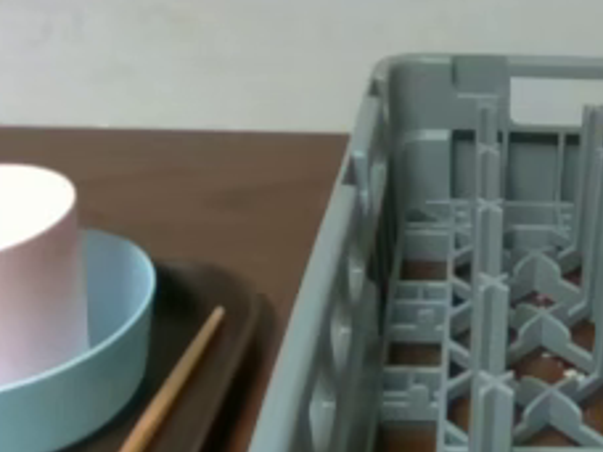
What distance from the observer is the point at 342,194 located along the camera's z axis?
312 mm

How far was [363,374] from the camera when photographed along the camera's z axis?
309 millimetres

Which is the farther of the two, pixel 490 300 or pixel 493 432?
pixel 490 300

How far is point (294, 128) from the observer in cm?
62.2

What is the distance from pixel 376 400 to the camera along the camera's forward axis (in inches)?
13.41

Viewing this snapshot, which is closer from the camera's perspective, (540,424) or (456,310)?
(540,424)

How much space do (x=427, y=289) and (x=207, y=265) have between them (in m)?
0.12

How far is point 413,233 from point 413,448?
142 millimetres

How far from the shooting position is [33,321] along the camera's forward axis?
33.3cm

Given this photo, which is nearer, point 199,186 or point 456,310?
point 456,310

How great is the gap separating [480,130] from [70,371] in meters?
0.23

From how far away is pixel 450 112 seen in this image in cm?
45.6

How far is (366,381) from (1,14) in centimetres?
42.5

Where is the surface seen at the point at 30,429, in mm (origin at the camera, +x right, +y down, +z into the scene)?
(-93, 73, 332)

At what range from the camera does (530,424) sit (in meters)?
0.32

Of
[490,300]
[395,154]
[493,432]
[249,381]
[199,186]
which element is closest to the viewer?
[493,432]

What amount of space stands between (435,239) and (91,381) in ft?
0.61

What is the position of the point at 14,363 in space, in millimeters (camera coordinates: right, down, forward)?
(-99, 50, 336)

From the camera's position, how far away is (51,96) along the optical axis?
2.125 ft

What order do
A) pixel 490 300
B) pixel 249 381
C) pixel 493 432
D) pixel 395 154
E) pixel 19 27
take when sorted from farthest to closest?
pixel 19 27 > pixel 395 154 > pixel 249 381 > pixel 490 300 > pixel 493 432

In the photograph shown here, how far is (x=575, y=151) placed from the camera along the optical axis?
45.7cm

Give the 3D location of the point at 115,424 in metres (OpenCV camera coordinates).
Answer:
(-0.070, 0.078, 0.356)

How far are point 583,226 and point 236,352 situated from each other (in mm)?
184
